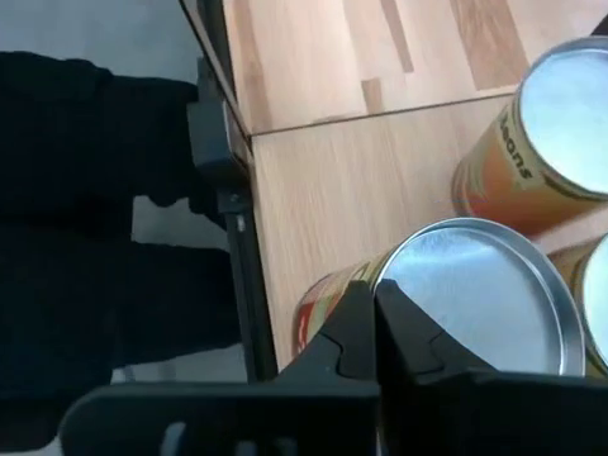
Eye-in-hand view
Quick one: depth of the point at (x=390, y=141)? Approximately 263 mm
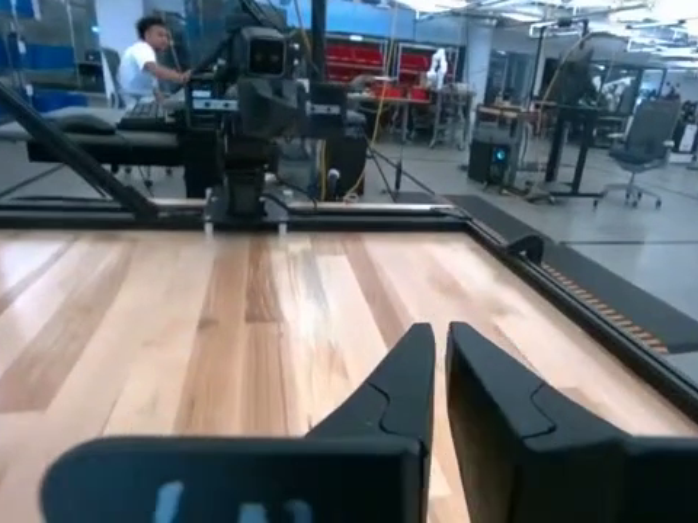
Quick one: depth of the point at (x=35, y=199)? Approximately 757 mm
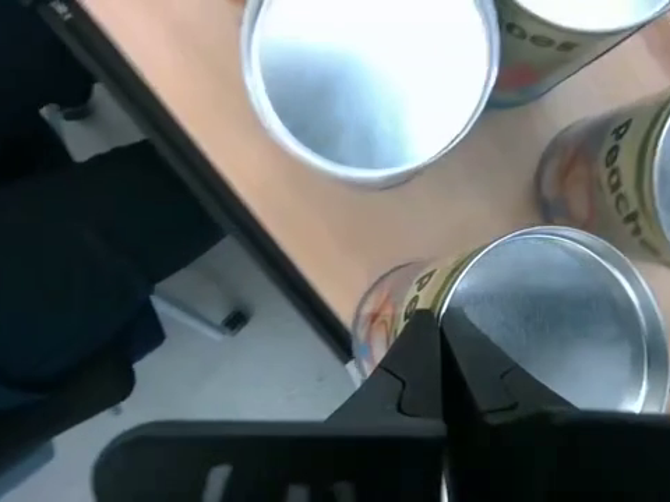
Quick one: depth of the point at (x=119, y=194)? Approximately 566 mm
